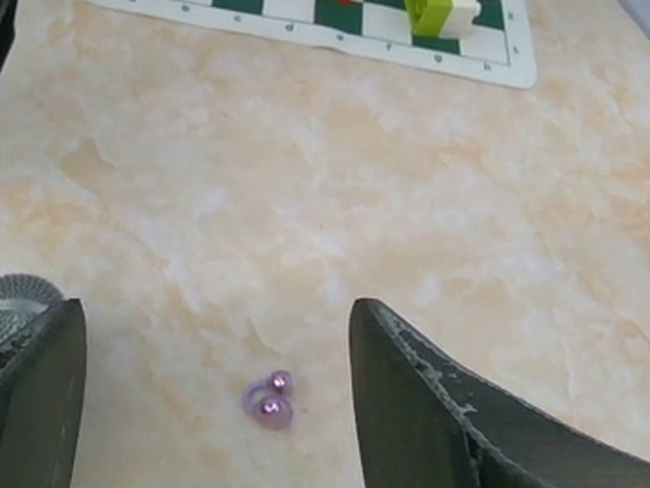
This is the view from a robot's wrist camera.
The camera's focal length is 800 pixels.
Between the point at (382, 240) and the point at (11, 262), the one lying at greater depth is the point at (382, 240).
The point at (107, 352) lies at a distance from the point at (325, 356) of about 0.12 m.
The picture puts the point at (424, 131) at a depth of 0.54 m.
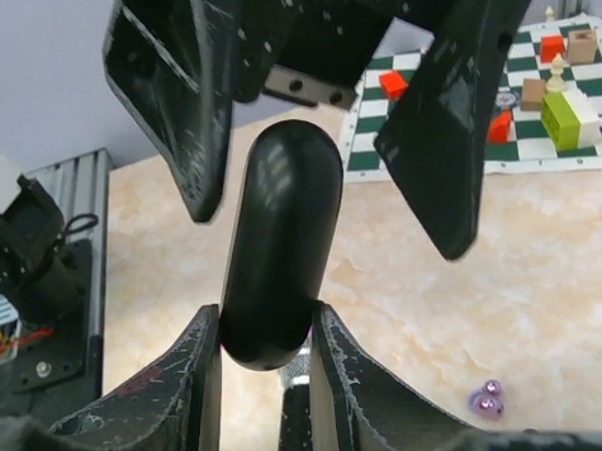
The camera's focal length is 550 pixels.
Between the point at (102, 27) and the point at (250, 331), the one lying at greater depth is the point at (102, 27).
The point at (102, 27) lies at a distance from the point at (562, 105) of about 0.56 m.
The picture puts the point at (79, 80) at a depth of 0.74 m.
